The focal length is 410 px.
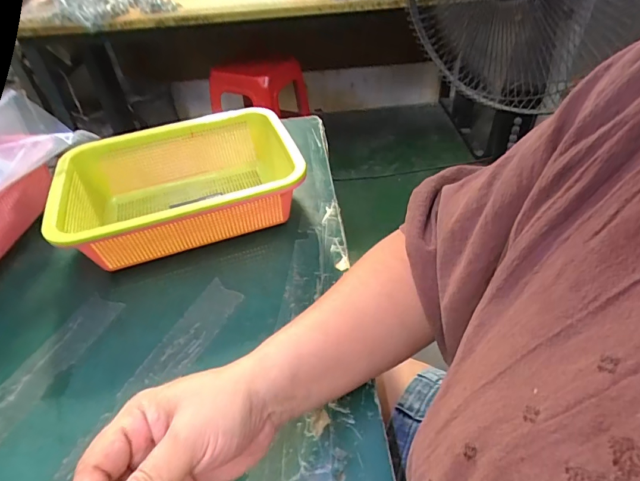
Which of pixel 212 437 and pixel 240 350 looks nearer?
pixel 212 437

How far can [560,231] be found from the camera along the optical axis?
18.7cm

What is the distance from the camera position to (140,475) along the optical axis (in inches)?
8.08

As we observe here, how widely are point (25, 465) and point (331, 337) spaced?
0.255 metres

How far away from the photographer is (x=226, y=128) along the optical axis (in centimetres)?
53.6

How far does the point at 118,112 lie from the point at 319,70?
948 mm

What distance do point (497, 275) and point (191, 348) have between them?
0.909 ft

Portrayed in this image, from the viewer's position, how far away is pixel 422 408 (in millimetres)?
443

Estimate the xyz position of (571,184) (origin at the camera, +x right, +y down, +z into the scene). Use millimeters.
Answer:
(114, -26, 185)

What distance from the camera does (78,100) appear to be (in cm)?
169.0

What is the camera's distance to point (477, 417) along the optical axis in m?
0.181

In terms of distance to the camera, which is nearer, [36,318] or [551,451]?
[551,451]

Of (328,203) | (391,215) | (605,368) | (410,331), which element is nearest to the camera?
(605,368)

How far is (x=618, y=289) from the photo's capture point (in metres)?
0.157

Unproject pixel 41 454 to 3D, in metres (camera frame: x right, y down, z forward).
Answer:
(-0.215, 0.165, 0.315)

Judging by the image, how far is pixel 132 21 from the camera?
116.6 centimetres

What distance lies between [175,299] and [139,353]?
0.206ft

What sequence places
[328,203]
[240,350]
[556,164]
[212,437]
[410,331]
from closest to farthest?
[556,164] < [212,437] < [410,331] < [240,350] < [328,203]

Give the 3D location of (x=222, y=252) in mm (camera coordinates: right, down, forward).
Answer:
(-109, 13, 457)

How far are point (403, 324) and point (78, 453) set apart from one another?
0.876ft

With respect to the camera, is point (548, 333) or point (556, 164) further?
point (556, 164)

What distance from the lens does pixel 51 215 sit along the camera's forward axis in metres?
0.402

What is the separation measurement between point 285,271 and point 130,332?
16.0 cm
